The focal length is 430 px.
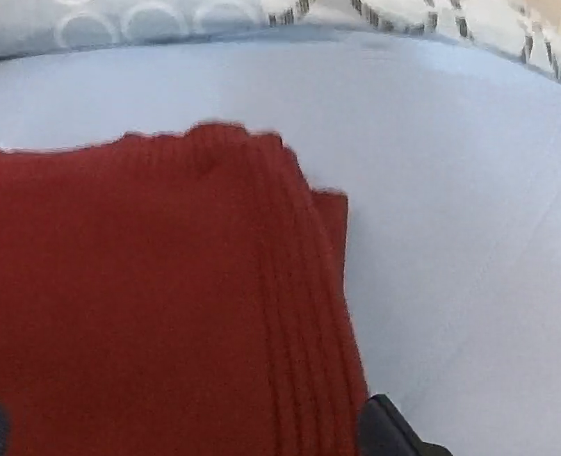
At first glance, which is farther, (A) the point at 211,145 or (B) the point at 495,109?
(B) the point at 495,109

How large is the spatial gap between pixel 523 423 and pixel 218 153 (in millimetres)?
229

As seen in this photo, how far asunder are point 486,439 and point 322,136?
0.259 m

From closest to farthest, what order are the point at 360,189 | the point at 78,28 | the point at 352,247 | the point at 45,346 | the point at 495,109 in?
the point at 45,346 → the point at 352,247 → the point at 360,189 → the point at 495,109 → the point at 78,28

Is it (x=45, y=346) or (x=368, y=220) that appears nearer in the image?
(x=45, y=346)

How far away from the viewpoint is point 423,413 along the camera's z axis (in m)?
0.168

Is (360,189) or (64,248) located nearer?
(64,248)

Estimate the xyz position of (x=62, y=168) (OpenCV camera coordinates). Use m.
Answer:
(-0.136, -0.041, 0.247)

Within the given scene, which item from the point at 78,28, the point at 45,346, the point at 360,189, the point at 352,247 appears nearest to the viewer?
the point at 45,346

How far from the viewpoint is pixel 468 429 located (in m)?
0.164

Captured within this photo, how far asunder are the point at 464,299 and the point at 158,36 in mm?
523

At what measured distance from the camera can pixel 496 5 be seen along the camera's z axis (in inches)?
25.89

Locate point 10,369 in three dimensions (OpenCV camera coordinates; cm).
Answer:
(-10.6, 5.6, 13.9)

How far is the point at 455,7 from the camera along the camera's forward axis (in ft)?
1.939

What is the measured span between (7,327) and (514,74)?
28.54 inches

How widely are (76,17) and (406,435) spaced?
0.634 metres

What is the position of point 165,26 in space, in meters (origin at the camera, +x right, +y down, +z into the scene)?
(-0.145, -0.288, 0.544)

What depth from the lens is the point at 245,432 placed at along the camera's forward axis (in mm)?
138

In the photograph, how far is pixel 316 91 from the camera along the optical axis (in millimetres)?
433

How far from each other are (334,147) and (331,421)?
0.779ft

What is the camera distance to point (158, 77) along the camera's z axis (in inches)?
17.45

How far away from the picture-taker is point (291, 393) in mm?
152

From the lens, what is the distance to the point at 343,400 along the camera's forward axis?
0.496ft
